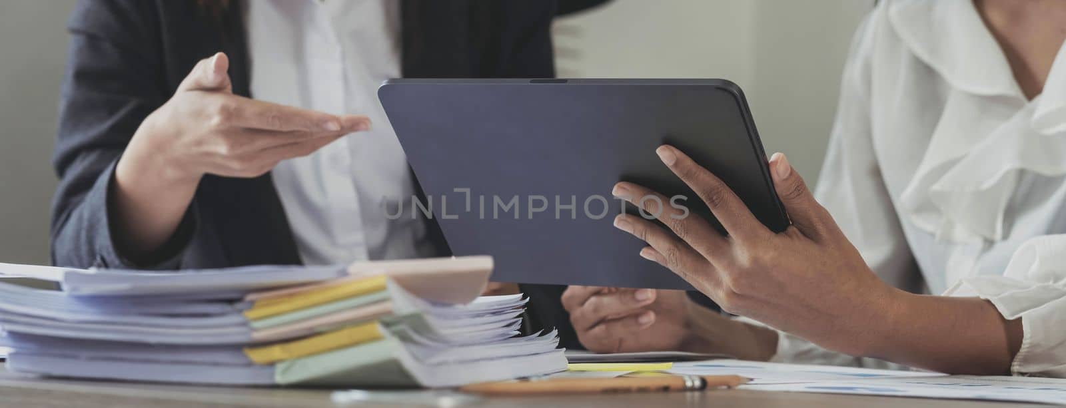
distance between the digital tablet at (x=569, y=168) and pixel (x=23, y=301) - 14 inches
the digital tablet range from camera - 33 inches
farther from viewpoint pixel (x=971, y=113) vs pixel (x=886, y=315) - pixel (x=971, y=113)
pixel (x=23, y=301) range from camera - 27 inches
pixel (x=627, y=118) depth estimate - 31 inches
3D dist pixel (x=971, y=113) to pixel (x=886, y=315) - 15 inches
